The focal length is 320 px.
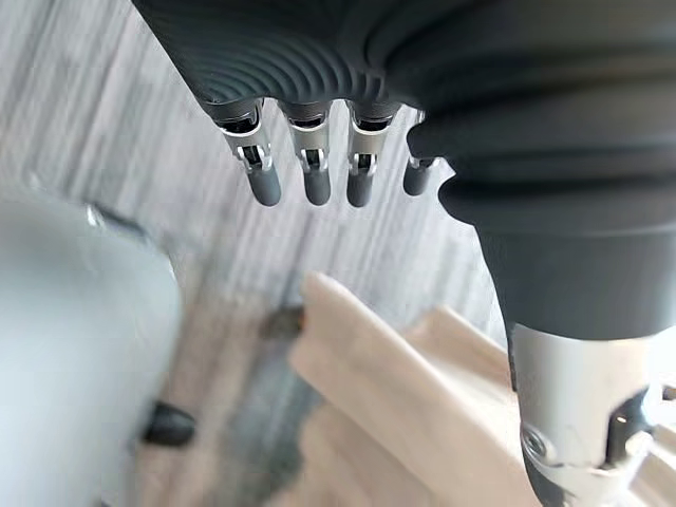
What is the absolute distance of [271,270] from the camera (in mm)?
623

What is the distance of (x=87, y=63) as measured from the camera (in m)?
0.505

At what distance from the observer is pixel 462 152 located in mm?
63

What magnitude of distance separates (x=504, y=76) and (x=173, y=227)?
0.608 meters

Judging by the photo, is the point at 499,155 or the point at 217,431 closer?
the point at 499,155

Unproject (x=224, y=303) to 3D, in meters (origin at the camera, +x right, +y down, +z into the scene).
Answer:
(-0.229, 0.075, 0.594)

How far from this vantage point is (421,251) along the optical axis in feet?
2.406

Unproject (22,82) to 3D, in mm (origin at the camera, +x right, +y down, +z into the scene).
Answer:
(-502, -279, 482)

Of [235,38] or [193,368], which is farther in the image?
[193,368]

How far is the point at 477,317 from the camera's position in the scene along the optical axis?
0.790 metres

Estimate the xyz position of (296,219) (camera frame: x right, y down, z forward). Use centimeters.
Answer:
(-10.1, -8.8, 63.2)

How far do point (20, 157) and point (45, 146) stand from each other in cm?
4.0

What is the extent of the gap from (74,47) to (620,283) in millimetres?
739

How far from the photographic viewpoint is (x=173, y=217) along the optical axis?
1.835 ft

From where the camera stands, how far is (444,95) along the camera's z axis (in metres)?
0.061

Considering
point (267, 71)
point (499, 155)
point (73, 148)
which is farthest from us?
point (73, 148)

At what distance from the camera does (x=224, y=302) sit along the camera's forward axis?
0.594 metres

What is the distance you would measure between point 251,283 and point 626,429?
595mm

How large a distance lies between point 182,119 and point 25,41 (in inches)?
9.63

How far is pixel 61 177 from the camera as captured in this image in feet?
1.659

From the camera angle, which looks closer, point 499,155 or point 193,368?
point 499,155

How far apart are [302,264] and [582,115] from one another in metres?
0.608

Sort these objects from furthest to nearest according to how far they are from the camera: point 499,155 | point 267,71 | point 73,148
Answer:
point 73,148, point 267,71, point 499,155
